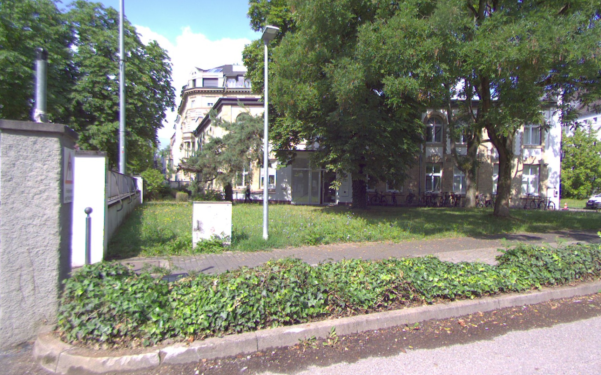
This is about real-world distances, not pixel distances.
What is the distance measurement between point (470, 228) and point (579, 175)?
1410 inches

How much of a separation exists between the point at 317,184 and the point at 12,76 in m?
17.4

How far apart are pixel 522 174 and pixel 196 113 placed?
4651 centimetres

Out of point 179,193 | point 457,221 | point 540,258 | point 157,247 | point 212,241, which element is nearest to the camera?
point 540,258

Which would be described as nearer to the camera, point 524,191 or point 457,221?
point 457,221

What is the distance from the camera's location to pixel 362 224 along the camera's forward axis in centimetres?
986

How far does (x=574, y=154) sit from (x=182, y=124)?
207ft

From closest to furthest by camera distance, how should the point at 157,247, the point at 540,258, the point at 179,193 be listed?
the point at 540,258
the point at 157,247
the point at 179,193

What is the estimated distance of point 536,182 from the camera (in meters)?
25.8

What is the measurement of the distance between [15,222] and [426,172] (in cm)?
2415

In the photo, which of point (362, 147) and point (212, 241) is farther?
point (362, 147)

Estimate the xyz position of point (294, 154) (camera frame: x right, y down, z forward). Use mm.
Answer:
(-404, -1988, 21946)

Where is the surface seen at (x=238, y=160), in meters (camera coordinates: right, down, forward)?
(-3.55, -1.51, 19.98)

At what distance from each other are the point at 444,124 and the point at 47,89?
24500 millimetres

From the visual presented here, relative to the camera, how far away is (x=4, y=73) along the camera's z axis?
12.3 metres

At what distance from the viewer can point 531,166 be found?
26296 mm

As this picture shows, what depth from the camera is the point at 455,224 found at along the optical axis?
10.7m

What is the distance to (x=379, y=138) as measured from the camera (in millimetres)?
12945

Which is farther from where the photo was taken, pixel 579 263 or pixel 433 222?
pixel 433 222

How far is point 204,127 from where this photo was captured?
1600 inches

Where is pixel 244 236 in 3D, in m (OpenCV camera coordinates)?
(-1.25, 1.04, 7.68)

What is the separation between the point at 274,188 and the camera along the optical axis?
89.3 feet

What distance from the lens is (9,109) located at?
1368 cm
